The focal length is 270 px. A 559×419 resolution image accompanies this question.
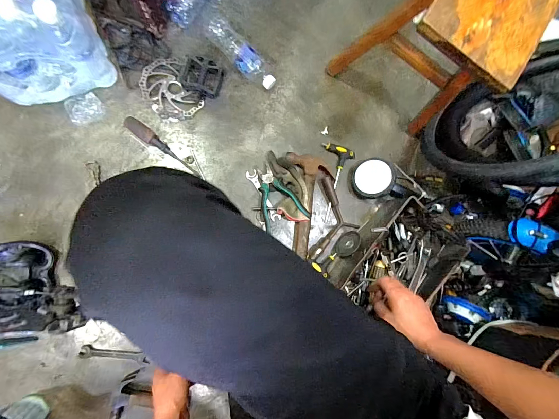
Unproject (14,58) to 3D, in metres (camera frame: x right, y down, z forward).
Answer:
(-0.497, -0.283, 0.505)

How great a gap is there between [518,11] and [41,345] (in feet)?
3.585

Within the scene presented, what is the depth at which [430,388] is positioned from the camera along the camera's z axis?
0.279 metres

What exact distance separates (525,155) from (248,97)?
2.547ft

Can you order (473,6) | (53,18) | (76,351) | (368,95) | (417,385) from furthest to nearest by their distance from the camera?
(368,95) > (76,351) > (53,18) > (473,6) > (417,385)

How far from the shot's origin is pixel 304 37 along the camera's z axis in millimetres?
745

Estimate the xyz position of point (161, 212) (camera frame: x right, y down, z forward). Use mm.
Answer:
(-92, 2, 212)

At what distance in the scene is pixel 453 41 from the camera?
1.172 ft

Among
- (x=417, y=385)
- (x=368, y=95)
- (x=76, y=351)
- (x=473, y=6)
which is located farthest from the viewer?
(x=368, y=95)

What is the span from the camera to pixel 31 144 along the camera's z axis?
646 millimetres

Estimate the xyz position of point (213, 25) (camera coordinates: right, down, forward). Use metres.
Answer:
(-0.165, -0.462, 0.675)

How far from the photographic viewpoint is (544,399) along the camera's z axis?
0.964 feet

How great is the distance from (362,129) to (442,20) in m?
0.413

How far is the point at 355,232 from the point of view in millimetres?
707

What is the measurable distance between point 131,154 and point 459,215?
0.899 m

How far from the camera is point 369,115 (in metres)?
0.770

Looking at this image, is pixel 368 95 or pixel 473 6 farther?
pixel 368 95

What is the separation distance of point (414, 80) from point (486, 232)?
47.4cm

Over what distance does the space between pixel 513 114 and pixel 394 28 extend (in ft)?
1.597

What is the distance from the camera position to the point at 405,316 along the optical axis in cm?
46.8

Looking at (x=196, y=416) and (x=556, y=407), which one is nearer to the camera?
(x=556, y=407)

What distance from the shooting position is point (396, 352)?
27.7cm

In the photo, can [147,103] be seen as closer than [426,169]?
Yes
